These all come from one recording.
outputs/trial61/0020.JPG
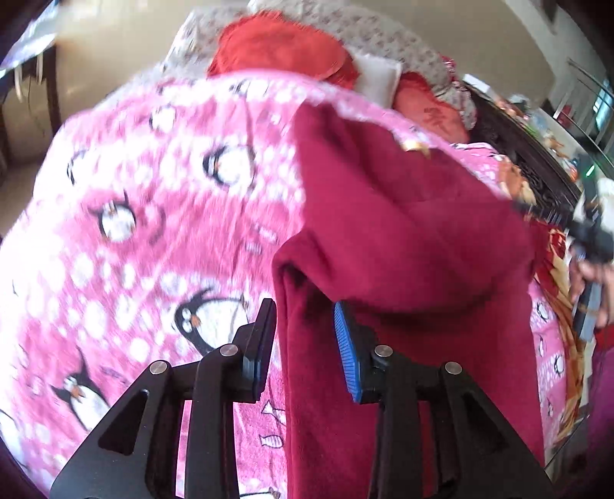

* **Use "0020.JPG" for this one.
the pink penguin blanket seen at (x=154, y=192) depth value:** 16.8cm
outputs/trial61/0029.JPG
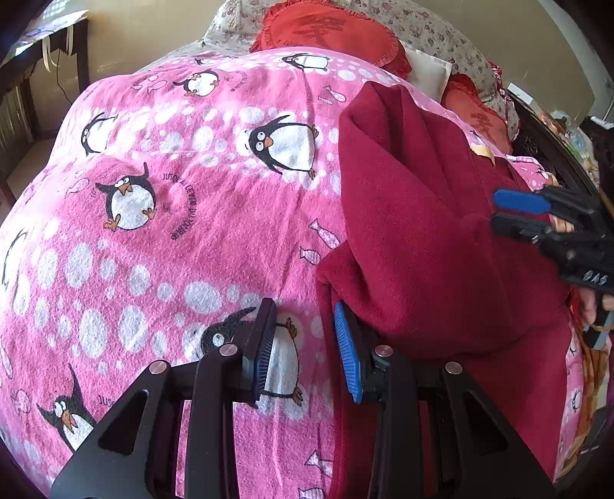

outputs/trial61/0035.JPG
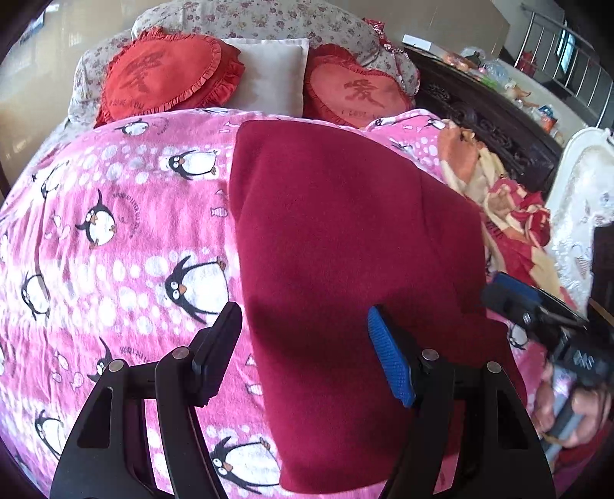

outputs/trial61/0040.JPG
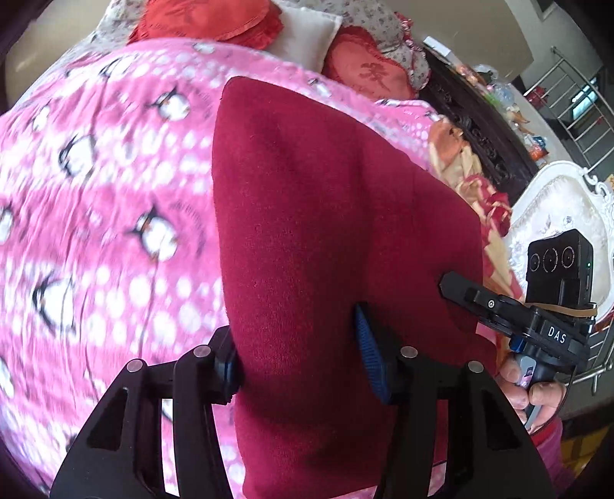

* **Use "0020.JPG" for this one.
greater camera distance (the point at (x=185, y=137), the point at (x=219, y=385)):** The point at (x=185, y=137)
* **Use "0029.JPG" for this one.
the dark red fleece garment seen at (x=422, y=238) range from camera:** 10.0cm
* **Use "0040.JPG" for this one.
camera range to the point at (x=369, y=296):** 11.7cm
